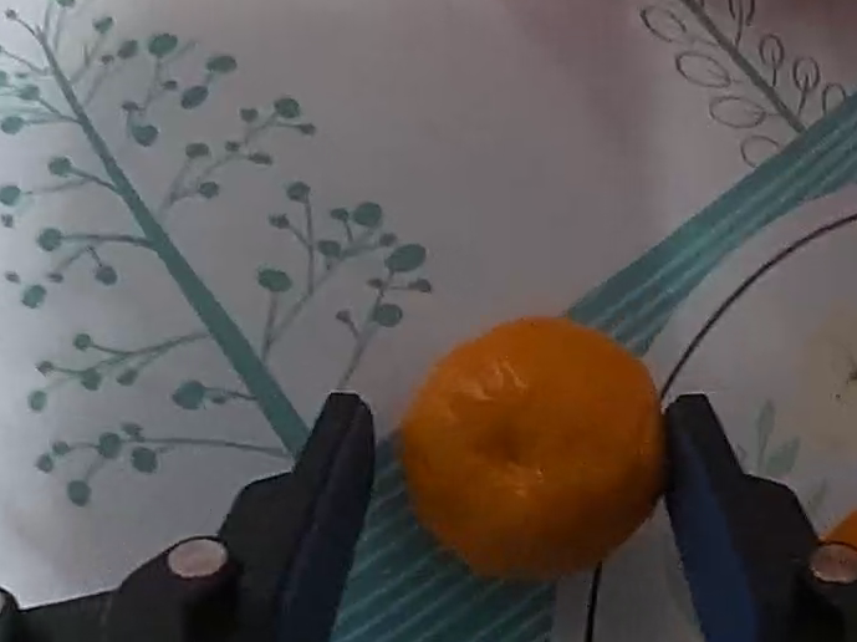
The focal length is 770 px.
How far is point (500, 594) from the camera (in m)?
0.124
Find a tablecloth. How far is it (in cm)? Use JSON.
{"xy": [14, 3], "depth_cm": 14.8}
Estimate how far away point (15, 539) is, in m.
0.111
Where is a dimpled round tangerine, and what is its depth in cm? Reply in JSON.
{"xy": [532, 447], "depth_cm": 10.2}
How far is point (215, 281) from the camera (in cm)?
13.5
